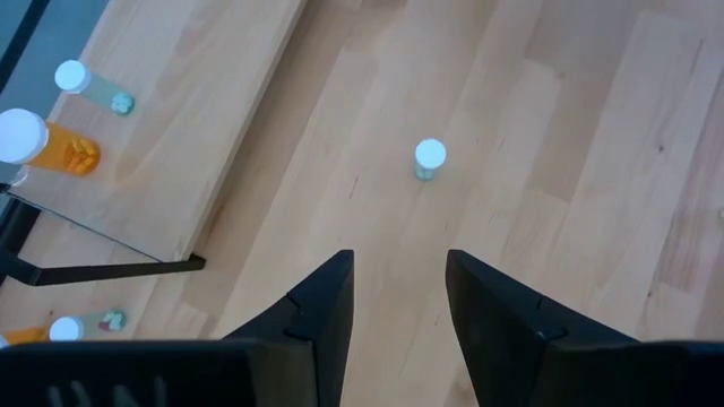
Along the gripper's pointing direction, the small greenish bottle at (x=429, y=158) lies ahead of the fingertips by 220 mm.
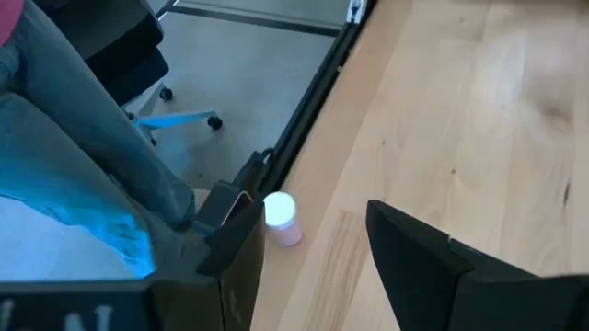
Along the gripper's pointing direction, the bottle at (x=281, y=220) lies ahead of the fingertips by 88 mm.
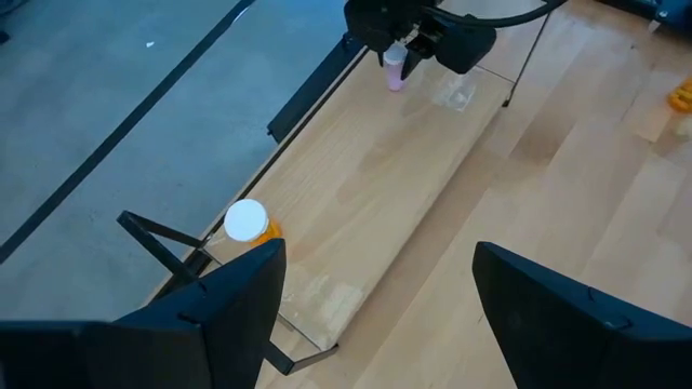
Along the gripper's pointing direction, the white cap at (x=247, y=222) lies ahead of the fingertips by 239 mm.
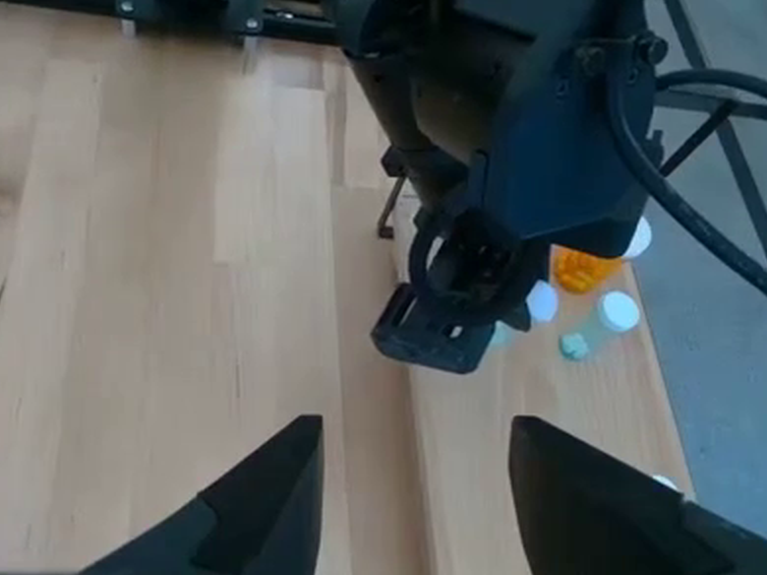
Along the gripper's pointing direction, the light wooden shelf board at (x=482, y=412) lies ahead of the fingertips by 288 mm.
